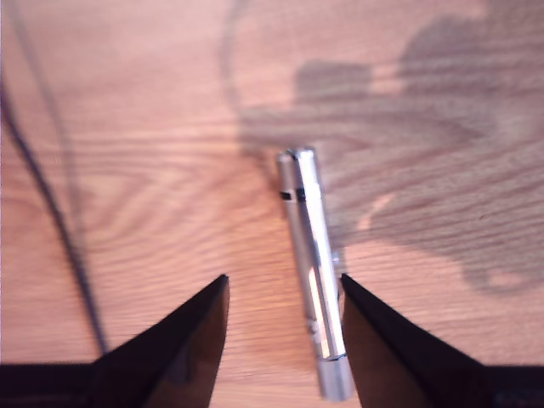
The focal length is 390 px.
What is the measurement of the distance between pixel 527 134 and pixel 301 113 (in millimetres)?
82

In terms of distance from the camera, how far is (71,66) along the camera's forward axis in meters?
0.19

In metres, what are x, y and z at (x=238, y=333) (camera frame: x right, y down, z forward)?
(-0.019, 0.065, 0.194)

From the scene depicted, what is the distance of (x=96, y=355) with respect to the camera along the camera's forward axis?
22.9 centimetres

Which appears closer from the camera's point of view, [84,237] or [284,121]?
[284,121]

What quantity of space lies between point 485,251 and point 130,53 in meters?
0.17

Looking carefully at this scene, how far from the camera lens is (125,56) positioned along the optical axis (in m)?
0.18

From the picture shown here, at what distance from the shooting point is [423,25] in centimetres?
13.8

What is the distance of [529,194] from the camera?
0.14 m

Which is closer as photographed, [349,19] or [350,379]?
[349,19]

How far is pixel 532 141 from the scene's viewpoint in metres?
0.14

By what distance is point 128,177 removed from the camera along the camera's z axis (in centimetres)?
19.1

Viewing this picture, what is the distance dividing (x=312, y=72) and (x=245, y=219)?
7.0 centimetres

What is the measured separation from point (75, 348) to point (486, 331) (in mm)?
221

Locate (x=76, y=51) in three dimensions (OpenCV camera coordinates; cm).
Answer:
(-9.4, -7.2, 18.3)

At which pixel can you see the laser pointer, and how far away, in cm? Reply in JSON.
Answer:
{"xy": [314, 285], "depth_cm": 16.0}

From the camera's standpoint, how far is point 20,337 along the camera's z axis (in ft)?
0.81

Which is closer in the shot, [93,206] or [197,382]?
[197,382]
